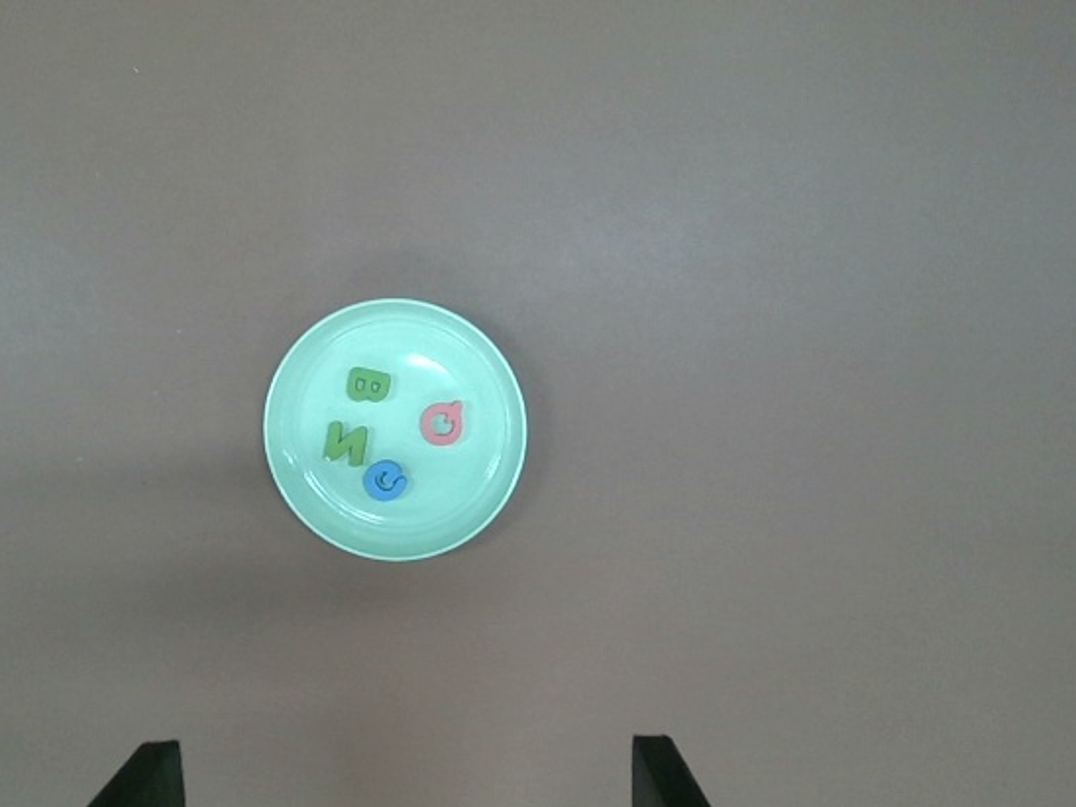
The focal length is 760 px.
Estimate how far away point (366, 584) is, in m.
0.618
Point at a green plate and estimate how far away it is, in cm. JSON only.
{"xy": [395, 432], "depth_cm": 59.2}
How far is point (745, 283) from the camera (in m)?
0.569
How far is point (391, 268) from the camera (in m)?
0.575
